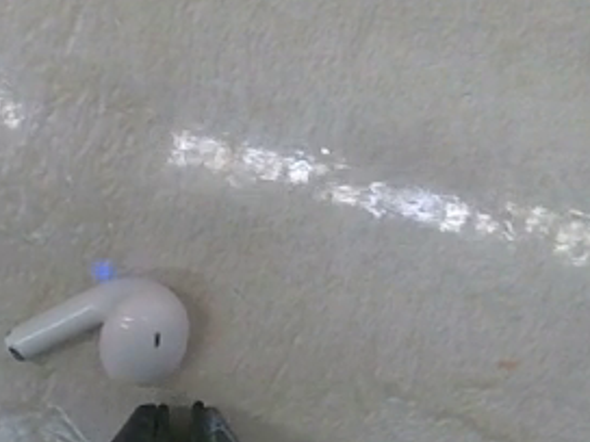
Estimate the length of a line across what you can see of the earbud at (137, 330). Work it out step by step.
Physical size: about 2.5 cm
Endpoints: (48, 311), (188, 342)
Size in the image = sqrt((188 - 48)^2 + (342 - 311)^2) = 143 px
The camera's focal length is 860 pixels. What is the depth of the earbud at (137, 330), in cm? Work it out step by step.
Depth = focal length * physical size / size in the image = 860 * 2.5 / 143 = 15.0 cm
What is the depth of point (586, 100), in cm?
14.4
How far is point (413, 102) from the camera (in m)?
0.146
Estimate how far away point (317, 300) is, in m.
0.150
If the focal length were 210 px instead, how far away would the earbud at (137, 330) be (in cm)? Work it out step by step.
Depth = focal length * physical size / size in the image = 210 * 2.5 / 143 = 3.7 cm
